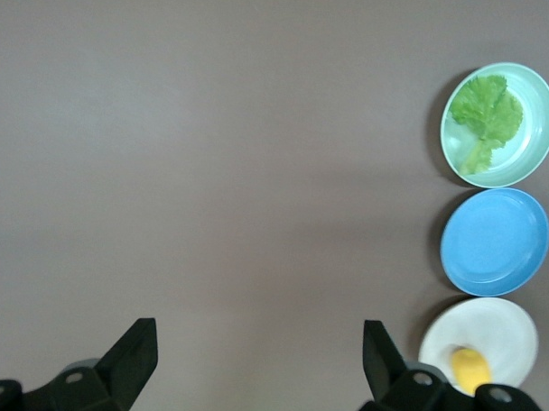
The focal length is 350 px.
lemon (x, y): column 469, row 369
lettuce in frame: Y
